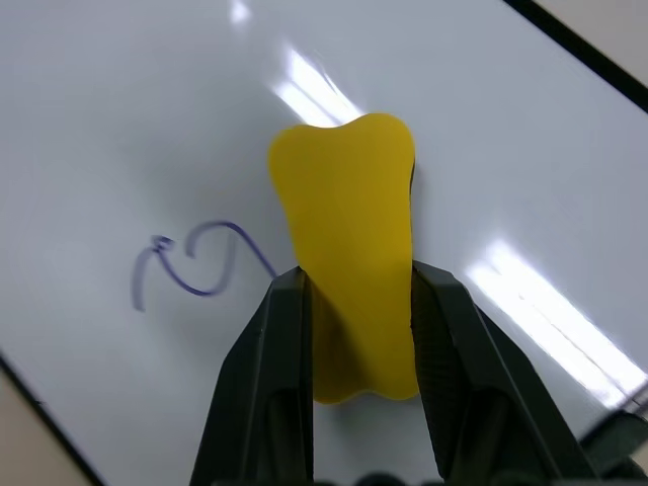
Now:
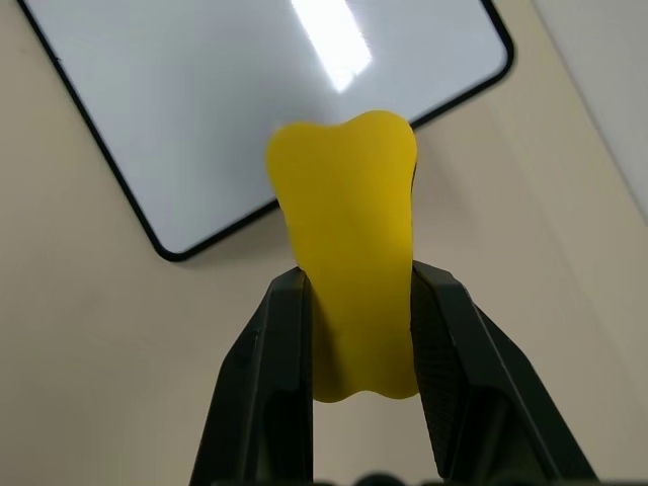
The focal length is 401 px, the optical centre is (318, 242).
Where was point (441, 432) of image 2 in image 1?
on the gripper
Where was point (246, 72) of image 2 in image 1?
hidden
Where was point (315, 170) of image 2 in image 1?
moved
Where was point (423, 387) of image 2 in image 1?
on the gripper
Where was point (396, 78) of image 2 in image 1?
[596, 301]
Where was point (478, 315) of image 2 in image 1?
on the gripper
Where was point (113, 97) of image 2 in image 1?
[164, 429]
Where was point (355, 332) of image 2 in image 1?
moved
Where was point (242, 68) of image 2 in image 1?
hidden
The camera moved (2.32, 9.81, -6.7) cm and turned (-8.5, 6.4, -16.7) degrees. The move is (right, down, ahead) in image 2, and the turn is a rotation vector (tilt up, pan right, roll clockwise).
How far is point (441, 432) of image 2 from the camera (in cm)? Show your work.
Match in image 1: it moves with the camera, so can't triangulate
Estimated depth ≈ 7.1 cm
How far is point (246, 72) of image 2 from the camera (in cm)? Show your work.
Match in image 1: hidden, so can't triangulate
Estimated depth ≈ 19.5 cm
